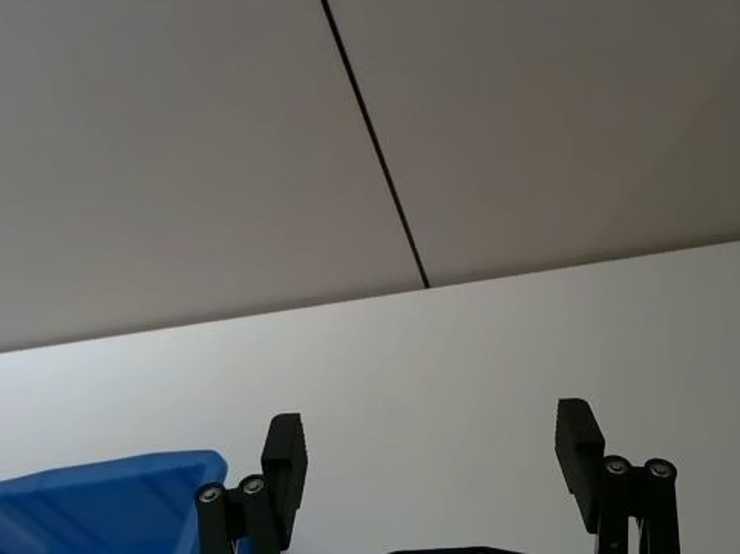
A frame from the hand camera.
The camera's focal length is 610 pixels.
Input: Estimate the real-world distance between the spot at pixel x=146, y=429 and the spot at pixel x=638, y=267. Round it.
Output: 41 centimetres
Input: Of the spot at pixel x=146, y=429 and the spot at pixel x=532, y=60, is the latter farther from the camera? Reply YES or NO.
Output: NO
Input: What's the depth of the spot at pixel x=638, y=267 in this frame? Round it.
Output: 45 centimetres
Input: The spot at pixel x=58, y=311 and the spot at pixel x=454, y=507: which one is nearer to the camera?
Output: The spot at pixel x=454, y=507
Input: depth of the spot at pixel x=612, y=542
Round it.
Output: 13 centimetres
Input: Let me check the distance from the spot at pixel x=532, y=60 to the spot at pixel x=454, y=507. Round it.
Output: 28 centimetres
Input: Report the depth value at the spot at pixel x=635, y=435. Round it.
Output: 35 centimetres
